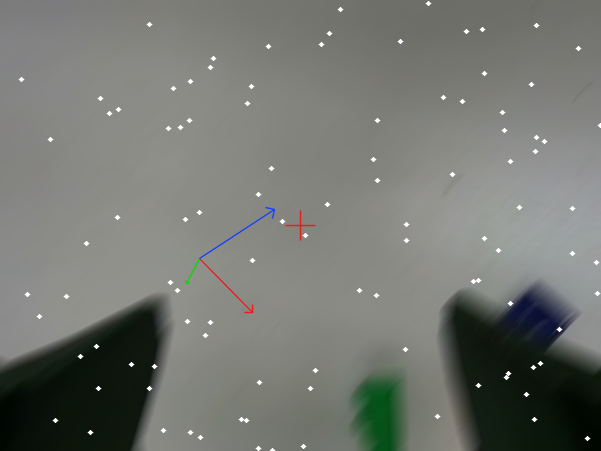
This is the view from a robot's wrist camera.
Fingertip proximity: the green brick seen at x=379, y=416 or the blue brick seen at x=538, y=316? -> green brick
